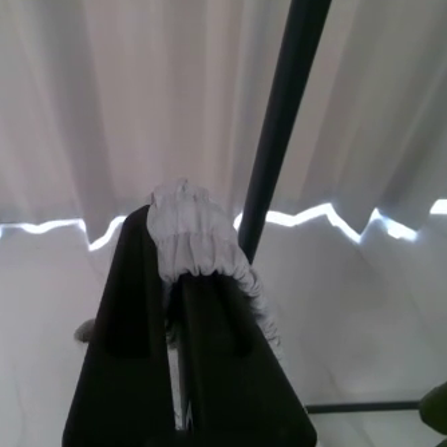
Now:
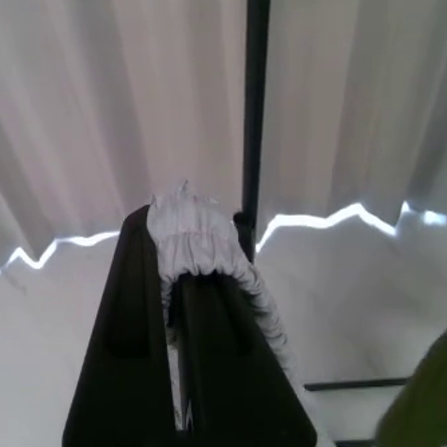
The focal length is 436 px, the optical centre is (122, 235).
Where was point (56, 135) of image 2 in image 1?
[2, 113]
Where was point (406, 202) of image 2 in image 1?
[377, 209]
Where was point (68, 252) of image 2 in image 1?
[15, 239]
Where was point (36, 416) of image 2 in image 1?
out of view
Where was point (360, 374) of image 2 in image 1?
[322, 395]
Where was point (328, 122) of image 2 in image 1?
[310, 120]
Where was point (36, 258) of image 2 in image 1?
out of view
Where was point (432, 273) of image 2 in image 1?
[399, 286]
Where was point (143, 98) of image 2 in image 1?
[107, 77]
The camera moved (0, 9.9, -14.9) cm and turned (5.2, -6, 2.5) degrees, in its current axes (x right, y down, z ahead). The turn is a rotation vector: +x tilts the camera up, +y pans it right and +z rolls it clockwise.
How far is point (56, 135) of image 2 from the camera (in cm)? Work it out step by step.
In image 1: (2, 113)
Lens distortion: small
Corrected for the turn = (2, 113) rotated by (-5.2, 6, -2.5) degrees = (48, 161)
Disparity in y = 161 - 135 = 26 px
Pixels from centre = 161 - 235 = -74 px
Depth = (focal length · move down - pixels from centre · move ahead) / disparity = (436 · 9.9 - (-74) · (-14.9)) / 26 = (4316.4 - 1102.6) / 26 = 3213.8 / 26 = 123.6 cm
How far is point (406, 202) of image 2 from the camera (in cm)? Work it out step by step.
In image 1: (377, 209)
Lens distortion: small
Corrected for the turn = (377, 209) rotated by (-5.2, 6, -2.5) degrees = (441, 235)
Disparity in x = 441 - 406 = 35 px
Pixels from centre = 441 - 122 = 319 px
Depth = (focal length · move right - pixels from centre · move ahead) / disparity = (436 · 0 - 319 · (-14.9)) / 35 = (0 - (-4753.1)) / 35 = 4753.1 / 35 = 135.8 cm
